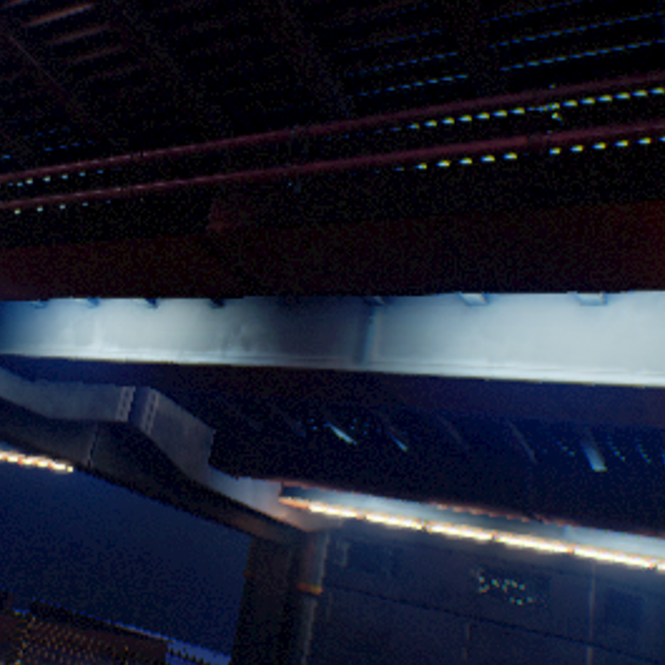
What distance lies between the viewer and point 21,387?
20576mm

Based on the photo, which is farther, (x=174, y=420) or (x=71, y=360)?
(x=174, y=420)

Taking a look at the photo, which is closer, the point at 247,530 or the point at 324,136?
the point at 324,136

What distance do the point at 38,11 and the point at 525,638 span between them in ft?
135

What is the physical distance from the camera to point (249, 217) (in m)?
9.98

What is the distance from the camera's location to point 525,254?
952cm

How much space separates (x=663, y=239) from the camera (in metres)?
8.78

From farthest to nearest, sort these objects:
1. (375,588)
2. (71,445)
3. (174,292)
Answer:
(375,588), (71,445), (174,292)

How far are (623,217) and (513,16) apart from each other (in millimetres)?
2239

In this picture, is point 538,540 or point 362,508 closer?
point 538,540

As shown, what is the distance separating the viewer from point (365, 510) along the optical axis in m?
32.0

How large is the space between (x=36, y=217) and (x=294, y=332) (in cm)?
572

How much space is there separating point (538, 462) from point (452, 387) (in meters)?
10.6

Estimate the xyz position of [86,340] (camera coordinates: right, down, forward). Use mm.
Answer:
(-5728, 157, 17876)

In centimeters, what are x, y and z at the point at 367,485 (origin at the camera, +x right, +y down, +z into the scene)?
(80, 466, 2641)

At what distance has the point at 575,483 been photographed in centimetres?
2397

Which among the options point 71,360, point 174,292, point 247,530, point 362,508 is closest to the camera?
point 174,292

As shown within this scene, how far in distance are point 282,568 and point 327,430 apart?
12178mm

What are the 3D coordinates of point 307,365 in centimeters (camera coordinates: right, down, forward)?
(-59, 55, 1531)

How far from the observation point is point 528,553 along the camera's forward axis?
44605 millimetres

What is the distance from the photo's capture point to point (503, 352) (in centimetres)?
1396

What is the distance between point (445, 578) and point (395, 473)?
21.7 m

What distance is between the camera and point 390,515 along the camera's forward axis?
104 ft
